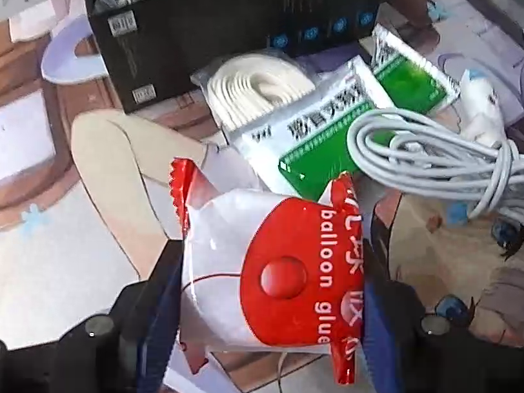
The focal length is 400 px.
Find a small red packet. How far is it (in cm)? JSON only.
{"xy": [272, 269], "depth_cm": 9.2}
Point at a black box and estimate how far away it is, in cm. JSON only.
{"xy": [315, 4], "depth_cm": 22.1}
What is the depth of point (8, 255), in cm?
17.2
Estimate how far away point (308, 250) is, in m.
0.095
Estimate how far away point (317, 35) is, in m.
0.242
